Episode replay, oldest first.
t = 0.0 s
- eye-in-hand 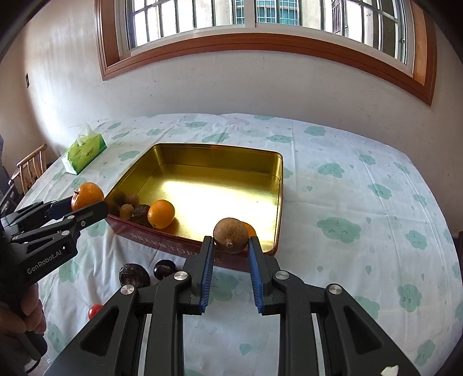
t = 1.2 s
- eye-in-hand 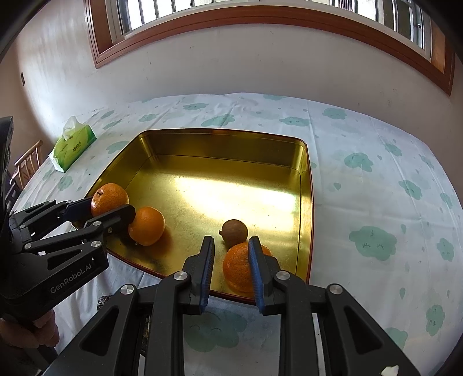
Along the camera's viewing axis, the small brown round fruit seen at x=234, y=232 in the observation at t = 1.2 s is 154 mm out.
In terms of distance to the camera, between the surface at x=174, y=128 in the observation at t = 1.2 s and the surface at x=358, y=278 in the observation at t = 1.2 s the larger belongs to the surface at x=174, y=128 in the observation at t = 1.2 s.
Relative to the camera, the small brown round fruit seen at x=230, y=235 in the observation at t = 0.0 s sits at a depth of 113 mm.
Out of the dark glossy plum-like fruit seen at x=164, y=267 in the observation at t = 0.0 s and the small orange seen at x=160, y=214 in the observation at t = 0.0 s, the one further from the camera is the small orange.
